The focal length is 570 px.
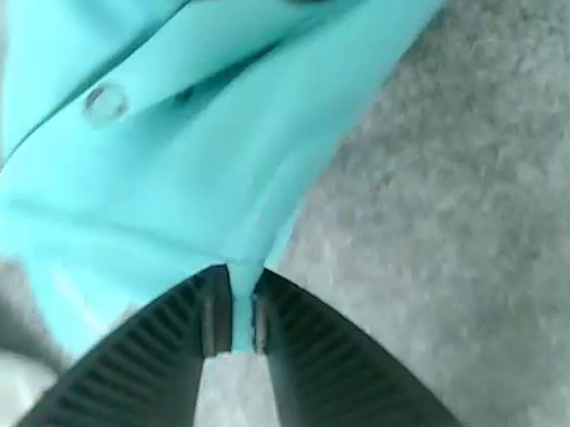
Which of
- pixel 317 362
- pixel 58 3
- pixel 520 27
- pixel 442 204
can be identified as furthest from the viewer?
pixel 442 204

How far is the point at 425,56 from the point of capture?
188mm

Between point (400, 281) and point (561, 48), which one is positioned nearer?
point (561, 48)

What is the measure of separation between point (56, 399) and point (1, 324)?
15.7cm

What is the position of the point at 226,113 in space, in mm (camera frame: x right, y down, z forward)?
(-17, -28, 160)

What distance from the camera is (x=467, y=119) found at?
19.6cm

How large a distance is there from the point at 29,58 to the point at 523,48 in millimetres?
155

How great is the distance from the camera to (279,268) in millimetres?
216

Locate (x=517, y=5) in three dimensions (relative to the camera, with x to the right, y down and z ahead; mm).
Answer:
(75, -67, 182)

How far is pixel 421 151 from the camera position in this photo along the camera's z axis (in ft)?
0.656

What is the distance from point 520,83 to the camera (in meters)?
0.191

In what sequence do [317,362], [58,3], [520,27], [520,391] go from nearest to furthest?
[317,362], [58,3], [520,27], [520,391]

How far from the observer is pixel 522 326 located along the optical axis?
22.4cm

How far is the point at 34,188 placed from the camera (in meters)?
0.174

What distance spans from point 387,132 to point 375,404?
124 millimetres

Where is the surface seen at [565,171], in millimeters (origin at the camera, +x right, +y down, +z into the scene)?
(98, -15, 202)

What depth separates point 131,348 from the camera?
4.01 inches

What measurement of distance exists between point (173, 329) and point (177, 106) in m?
0.078

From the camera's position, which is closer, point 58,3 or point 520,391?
point 58,3

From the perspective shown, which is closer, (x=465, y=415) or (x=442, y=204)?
(x=442, y=204)

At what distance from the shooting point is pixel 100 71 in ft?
0.532

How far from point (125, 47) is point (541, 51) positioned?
0.436 ft
